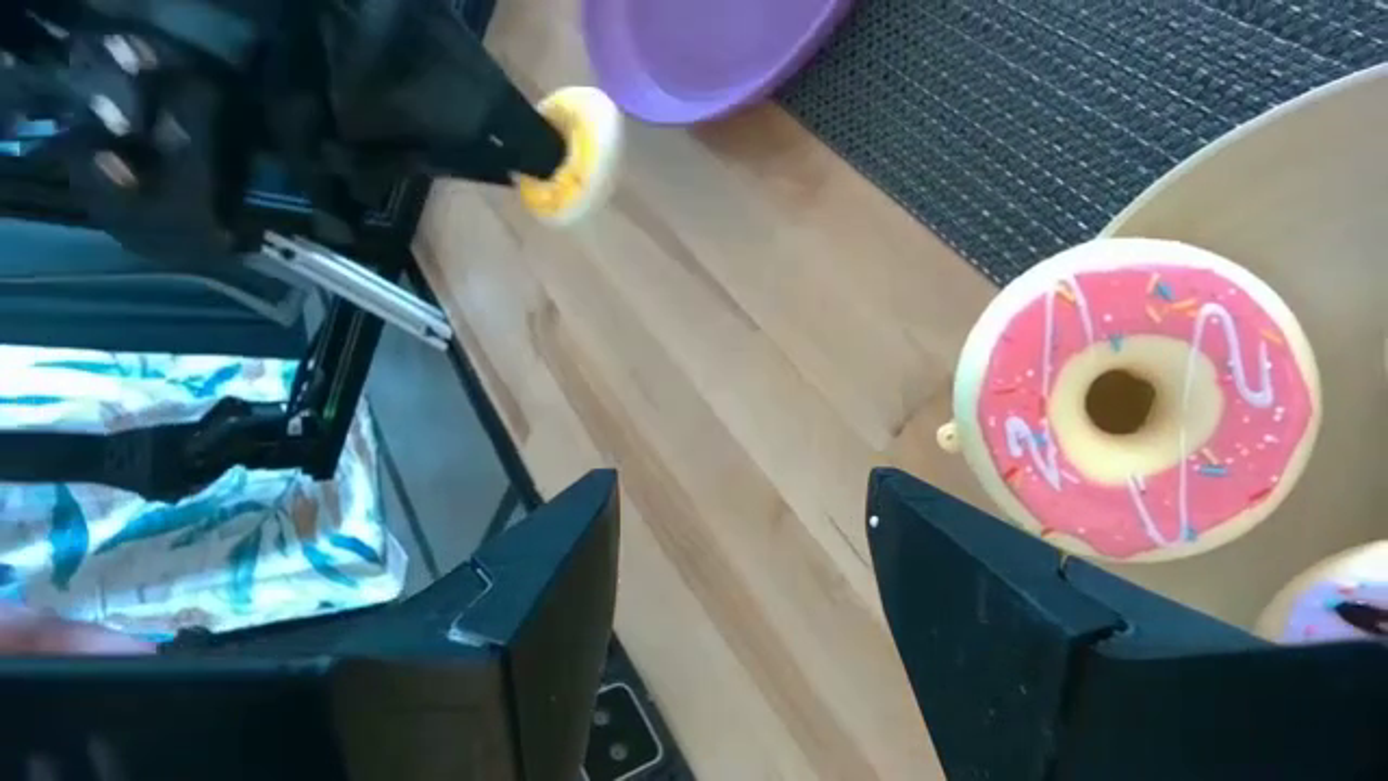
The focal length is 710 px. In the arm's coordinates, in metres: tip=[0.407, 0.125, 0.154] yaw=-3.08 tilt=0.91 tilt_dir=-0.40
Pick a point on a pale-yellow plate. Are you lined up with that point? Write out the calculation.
Pale-yellow plate: pixel (1302, 198)
Where the gripper would land, going straight down: (1053, 464)
Offset right in the picture ≈ 0.043 m
Offset up in the picture ≈ 0.067 m
Picture right, in the arm's axes = (cos(yaw), sin(yaw)) = (cos(-3.08), sin(-3.08)) = (-0.998, -0.062)
Picture up, in the arm's axes = (-sin(yaw), cos(yaw)) = (0.062, -0.998)
Move = offset right · picture right + offset up · picture up = 0.043 · (-0.998, -0.062) + 0.067 · (0.062, -0.998) = (-0.039, -0.070) m
Target = tip + move = (0.407, 0.125) + (-0.039, -0.070) = (0.368, 0.055) m
Distance to move = √((-0.039)² + (-0.070)²) = 0.080 m
Lined up (within 0.02 m)? 0.080 ≥ 0.02, so no
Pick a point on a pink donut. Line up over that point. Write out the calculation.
Pink donut: pixel (1133, 413)
Where the gripper would land, going straight down: (1053, 464)
Offset right in the picture ≈ 0.014 m
Offset up in the picture ≈ 0.014 m
Picture right, in the arm's axes = (cos(yaw), sin(yaw)) = (cos(-3.08), sin(-3.08)) = (-0.998, -0.062)
Picture up, in the arm's axes = (-sin(yaw), cos(yaw)) = (0.062, -0.998)
Move = offset right · picture right + offset up · picture up = 0.014 · (-0.998, -0.062) + 0.014 · (0.062, -0.998) = (-0.013, -0.015) m
Target = tip + move = (0.407, 0.125) + (-0.013, -0.015) = (0.394, 0.110) m
Distance to move = √((-0.013)² + (-0.015)²) = 0.01985 m
Lined up before moving (within 0.02 m)? 0.01985 < 0.02, so yes
